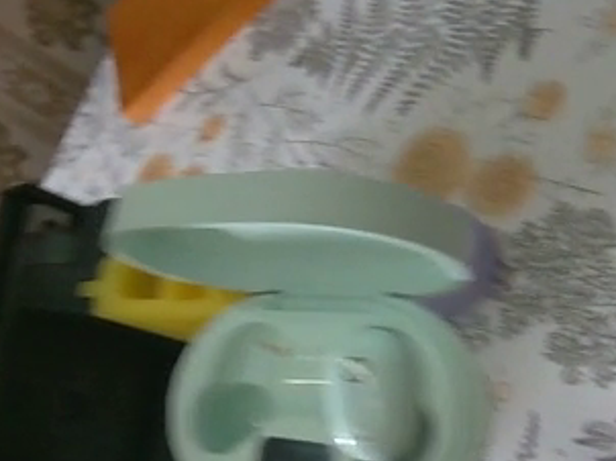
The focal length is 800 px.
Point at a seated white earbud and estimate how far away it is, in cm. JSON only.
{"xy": [374, 413], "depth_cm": 12.2}
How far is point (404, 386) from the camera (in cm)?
12.3
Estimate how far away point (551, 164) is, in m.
0.323
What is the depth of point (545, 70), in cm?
34.0
